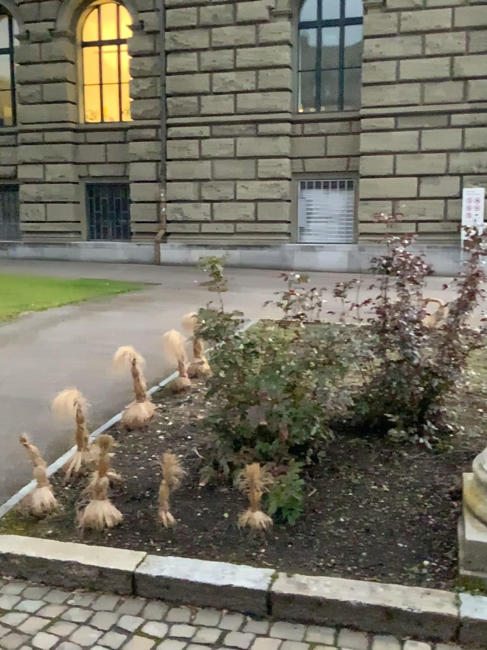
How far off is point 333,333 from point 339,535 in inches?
38.6

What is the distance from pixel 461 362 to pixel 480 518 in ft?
4.64

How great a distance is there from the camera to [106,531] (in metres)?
3.11

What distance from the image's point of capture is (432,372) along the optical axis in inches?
151

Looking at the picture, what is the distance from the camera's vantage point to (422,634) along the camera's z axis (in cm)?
246

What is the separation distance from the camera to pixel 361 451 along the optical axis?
12.3 feet

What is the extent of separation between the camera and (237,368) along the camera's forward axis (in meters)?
3.50

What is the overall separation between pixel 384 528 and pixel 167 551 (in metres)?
0.95

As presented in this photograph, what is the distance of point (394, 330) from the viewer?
3.89 metres

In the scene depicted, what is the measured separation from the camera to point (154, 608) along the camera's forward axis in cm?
267

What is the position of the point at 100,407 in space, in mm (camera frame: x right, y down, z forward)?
(-1053, 602, 5009)

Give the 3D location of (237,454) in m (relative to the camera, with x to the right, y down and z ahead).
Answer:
(-0.03, 0.68, 3.58)

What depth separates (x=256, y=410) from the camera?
341 cm

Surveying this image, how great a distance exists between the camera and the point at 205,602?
8.77ft

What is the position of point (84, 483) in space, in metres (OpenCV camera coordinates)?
(-0.81, 0.81, 3.48)
